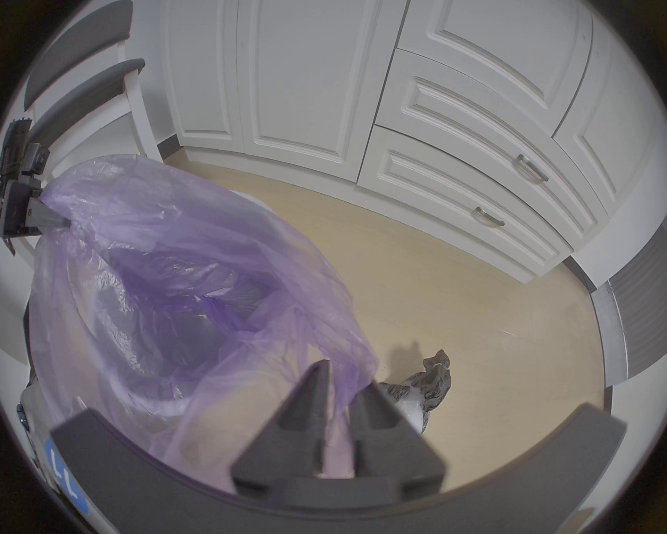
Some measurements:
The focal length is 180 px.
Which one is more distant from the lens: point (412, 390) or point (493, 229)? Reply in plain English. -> Farther: point (493, 229)
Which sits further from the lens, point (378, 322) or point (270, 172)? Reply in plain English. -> It's point (270, 172).
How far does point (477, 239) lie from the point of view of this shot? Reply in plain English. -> That's 0.491 m.
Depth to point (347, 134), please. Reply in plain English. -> Roughly 0.395 m from the viewpoint.
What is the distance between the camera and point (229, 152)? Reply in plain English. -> Roughly 0.539 m from the viewpoint.
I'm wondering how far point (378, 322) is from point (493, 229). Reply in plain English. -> I'd say 0.458 m.
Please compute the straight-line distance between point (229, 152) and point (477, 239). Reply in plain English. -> Estimated: 0.921 m.
